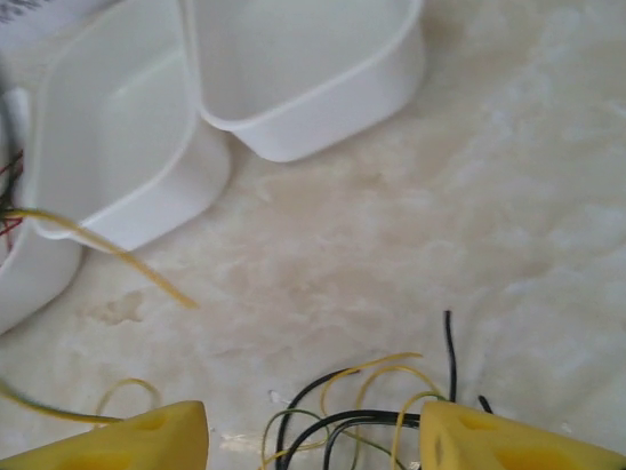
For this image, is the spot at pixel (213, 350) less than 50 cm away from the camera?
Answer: yes
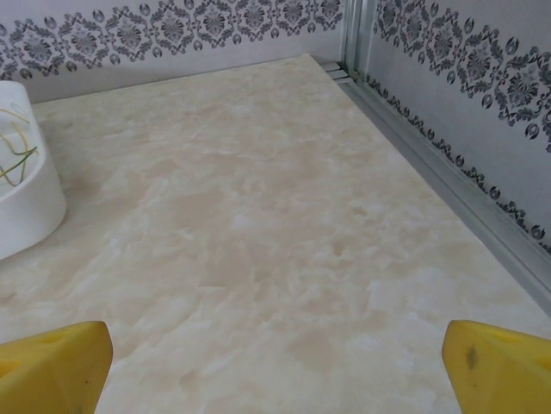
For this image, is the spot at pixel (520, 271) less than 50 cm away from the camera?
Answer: yes
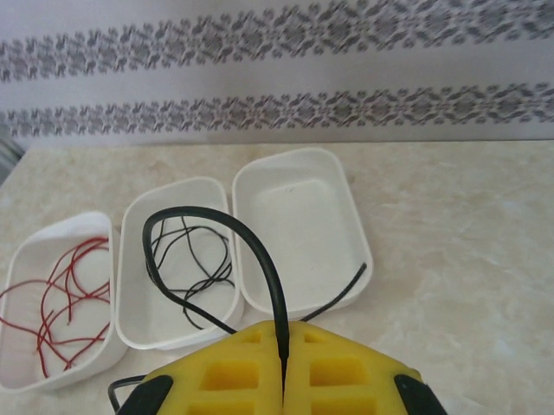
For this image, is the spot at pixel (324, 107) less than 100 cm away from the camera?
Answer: yes
